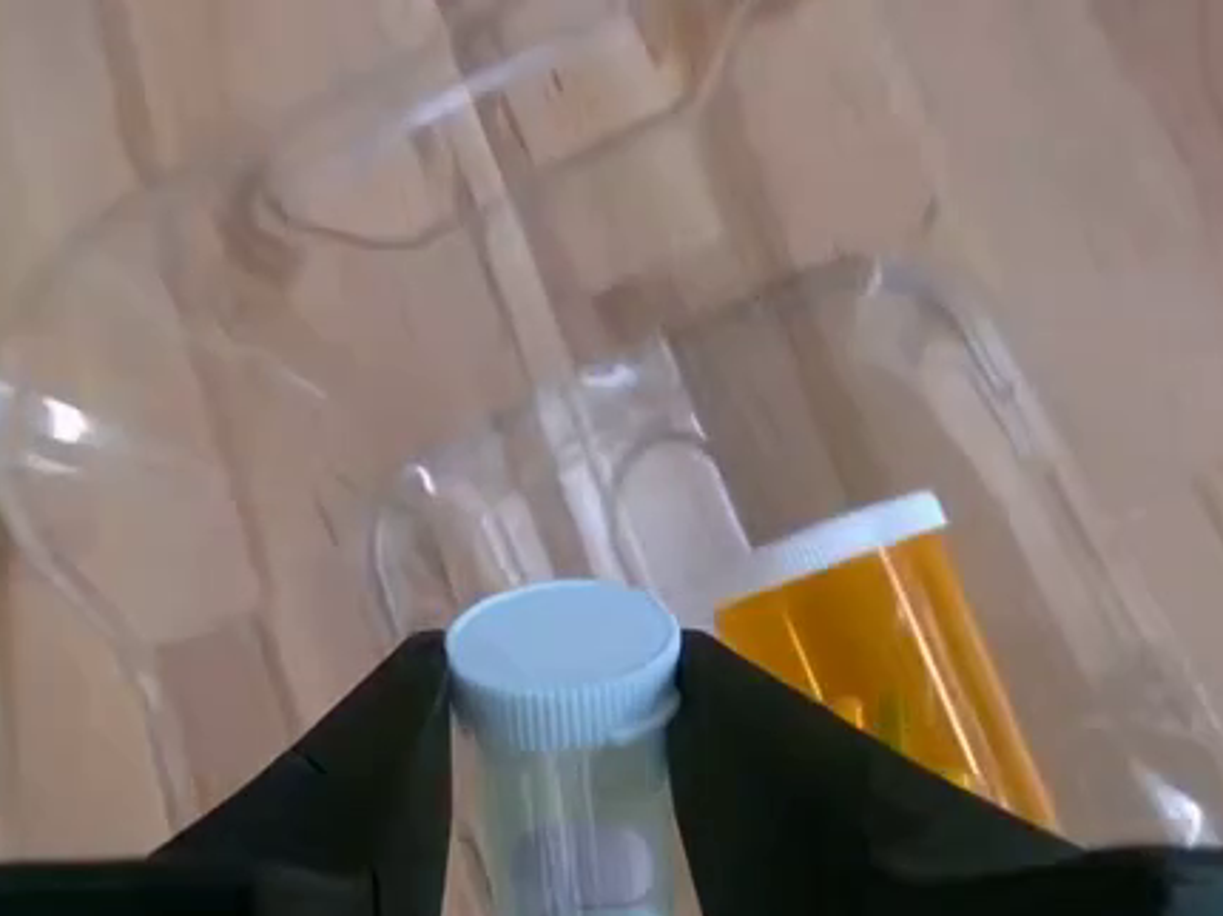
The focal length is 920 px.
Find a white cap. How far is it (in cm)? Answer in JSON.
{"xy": [561, 650], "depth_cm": 9.6}
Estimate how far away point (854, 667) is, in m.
0.17
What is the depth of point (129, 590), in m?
0.24
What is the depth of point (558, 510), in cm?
21.4
